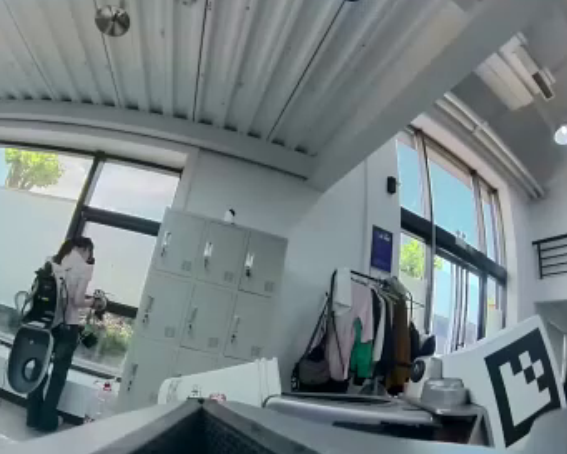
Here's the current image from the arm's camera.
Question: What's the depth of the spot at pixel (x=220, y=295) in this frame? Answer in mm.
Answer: 1560 mm

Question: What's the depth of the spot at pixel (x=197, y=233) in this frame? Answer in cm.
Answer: 162.6 cm

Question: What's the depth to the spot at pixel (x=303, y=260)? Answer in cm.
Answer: 239.7 cm

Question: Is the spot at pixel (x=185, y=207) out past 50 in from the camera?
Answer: yes

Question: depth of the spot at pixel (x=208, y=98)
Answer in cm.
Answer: 206.1 cm

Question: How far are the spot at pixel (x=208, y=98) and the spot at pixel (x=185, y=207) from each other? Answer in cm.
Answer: 96.6 cm

